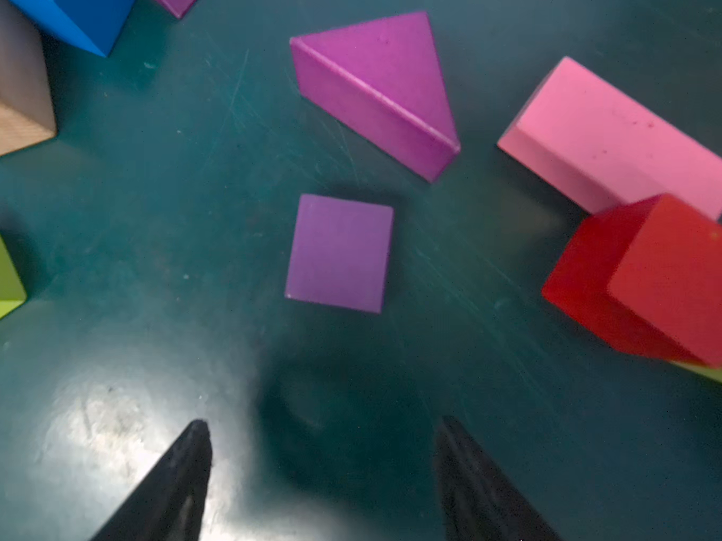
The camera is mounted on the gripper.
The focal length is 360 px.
Q: In the camera image, the small purple cube located at (344, 230) is absent from which side of the pink block located at (592, 142): left or right?
A: right
Q: Starting at the middle of the photo, does the path to the pink block located at (592, 142) head away from or towards the right border?
A: towards
Q: In image pixels, stepping by dx = x of the red block located at (656, 277) minus x of the small purple cube located at (344, 230) moves you which way, right or left?
A: right
Q: On which side should I place a label so it stays clear of the red block located at (656, 277), right or left?
A: left
